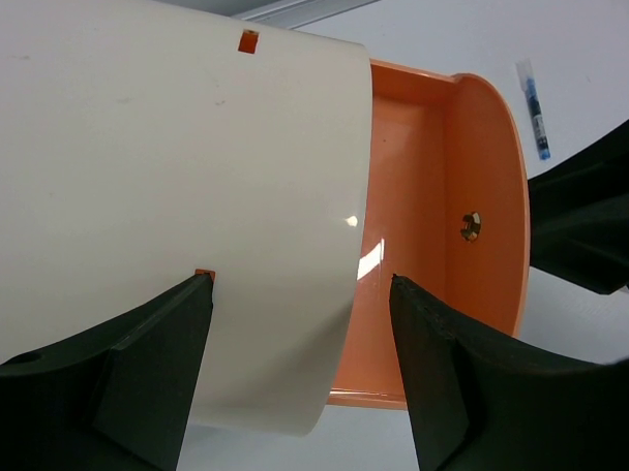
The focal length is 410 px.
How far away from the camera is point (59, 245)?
0.449 ft

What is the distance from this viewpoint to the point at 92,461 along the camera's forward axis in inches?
2.89

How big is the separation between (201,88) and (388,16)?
436 millimetres

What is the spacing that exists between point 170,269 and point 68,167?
0.049 metres

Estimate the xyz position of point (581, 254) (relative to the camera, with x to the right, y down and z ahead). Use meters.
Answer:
(0.142, 0.010, 0.213)

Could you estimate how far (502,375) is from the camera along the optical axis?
6.1 centimetres

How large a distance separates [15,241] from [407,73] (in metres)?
0.211

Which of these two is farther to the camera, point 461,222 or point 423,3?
point 423,3

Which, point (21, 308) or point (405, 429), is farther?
point (405, 429)

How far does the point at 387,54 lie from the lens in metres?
0.492

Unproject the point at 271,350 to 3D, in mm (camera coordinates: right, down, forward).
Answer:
(-16, 43, 151)

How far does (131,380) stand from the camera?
0.285ft

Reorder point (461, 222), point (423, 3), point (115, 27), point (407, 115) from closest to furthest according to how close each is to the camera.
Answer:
point (115, 27) → point (461, 222) → point (407, 115) → point (423, 3)

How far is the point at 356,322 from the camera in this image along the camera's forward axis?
0.698 ft

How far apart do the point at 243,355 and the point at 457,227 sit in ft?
0.470

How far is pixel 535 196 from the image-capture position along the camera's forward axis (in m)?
0.221

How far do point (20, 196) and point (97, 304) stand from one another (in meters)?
0.044

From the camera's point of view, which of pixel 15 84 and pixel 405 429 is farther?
pixel 405 429

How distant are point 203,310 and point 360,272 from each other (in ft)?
0.347

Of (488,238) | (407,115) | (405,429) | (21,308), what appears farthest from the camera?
(405,429)

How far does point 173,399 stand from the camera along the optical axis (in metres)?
0.111

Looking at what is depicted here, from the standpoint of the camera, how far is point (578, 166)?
21.5 cm

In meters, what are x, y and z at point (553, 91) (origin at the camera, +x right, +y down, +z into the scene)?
(0.321, -0.193, 0.537)
